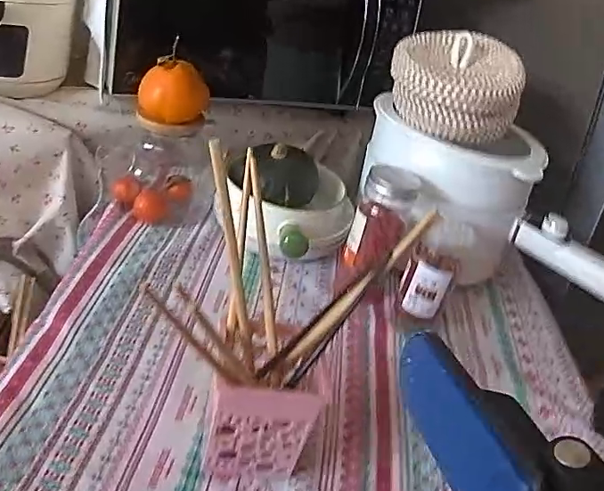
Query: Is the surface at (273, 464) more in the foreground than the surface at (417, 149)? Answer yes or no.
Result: Yes
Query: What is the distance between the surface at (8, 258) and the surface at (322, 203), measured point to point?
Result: 48.5 centimeters
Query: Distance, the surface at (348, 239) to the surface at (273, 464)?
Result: 27.9 centimeters
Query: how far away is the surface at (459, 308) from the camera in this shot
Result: 64.8 centimeters
